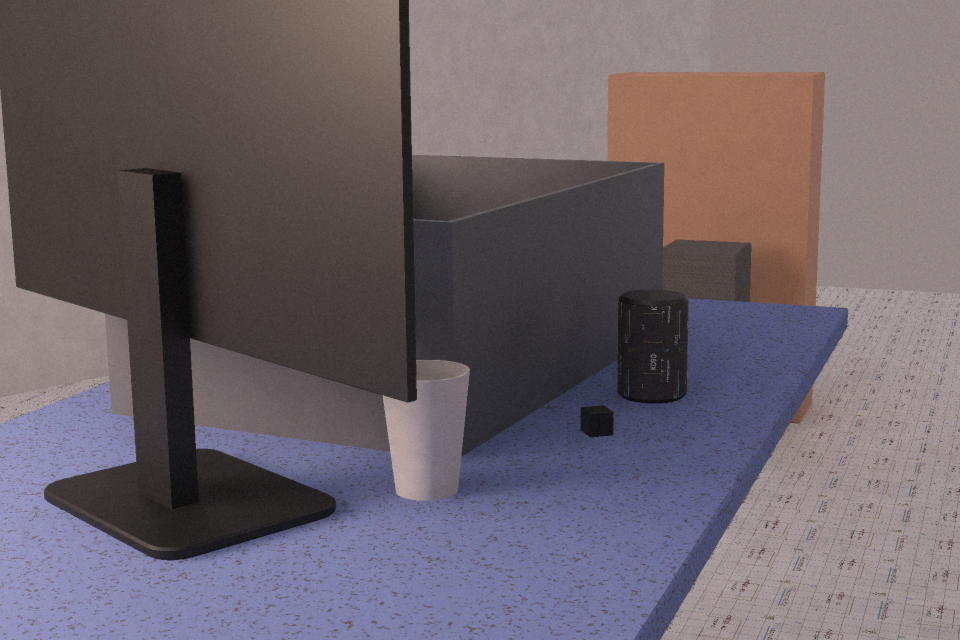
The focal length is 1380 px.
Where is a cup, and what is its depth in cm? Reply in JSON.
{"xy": [429, 431], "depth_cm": 114.0}
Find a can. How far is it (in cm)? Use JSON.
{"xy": [652, 346], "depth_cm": 143.7}
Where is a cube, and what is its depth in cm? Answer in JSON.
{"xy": [597, 421], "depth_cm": 133.2}
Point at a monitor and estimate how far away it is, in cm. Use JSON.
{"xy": [214, 223], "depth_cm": 105.3}
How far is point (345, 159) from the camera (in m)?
0.92
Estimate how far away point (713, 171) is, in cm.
373.8
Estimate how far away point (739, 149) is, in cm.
370.1
